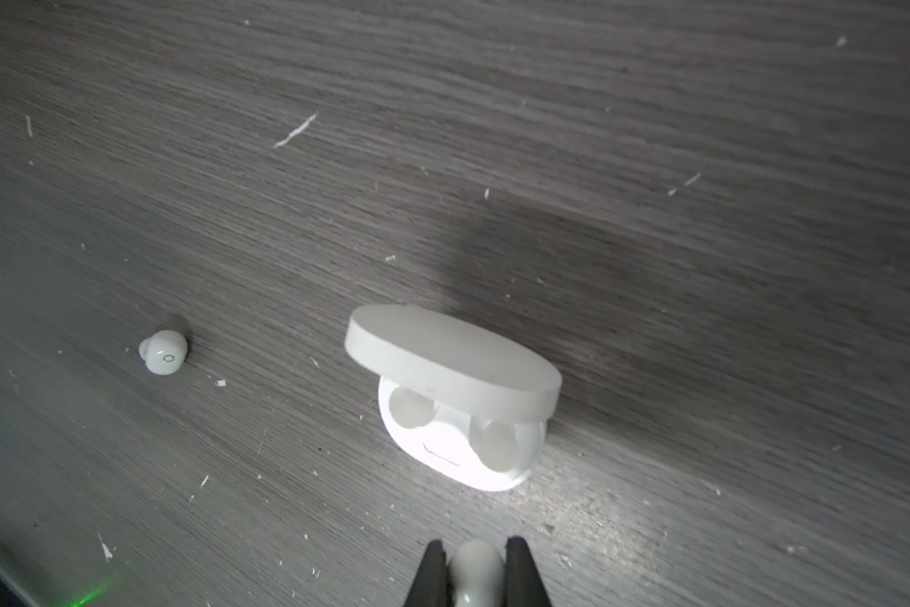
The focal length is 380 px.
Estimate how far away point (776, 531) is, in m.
0.11
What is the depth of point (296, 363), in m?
0.17
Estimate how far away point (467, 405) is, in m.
0.08
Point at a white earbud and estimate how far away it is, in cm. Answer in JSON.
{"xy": [164, 348], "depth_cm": 18.0}
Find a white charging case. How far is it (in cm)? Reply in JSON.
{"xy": [468, 393], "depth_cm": 8.4}
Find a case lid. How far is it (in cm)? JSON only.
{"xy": [450, 360], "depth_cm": 8.7}
